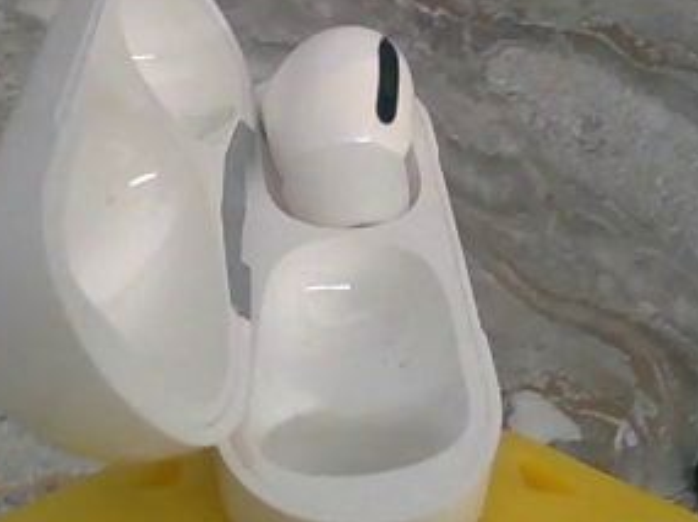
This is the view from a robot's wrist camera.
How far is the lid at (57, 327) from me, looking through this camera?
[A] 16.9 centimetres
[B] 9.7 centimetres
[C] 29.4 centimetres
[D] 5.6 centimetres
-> [D]
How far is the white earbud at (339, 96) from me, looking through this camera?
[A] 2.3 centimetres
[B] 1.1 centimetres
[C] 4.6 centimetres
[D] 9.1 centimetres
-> [D]
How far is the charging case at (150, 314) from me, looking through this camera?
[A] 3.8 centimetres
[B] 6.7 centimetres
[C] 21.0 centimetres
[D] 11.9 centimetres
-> [B]
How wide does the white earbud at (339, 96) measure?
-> 1.4 centimetres
